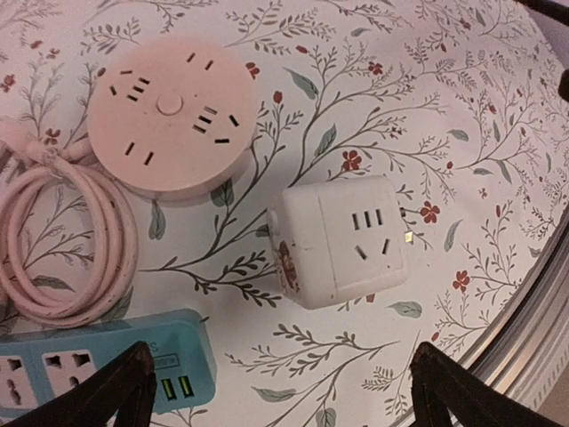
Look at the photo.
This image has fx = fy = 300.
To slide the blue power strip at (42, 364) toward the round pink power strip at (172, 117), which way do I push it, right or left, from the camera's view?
Right

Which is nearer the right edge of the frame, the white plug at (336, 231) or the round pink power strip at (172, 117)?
The white plug

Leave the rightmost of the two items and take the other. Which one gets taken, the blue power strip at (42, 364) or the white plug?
The blue power strip

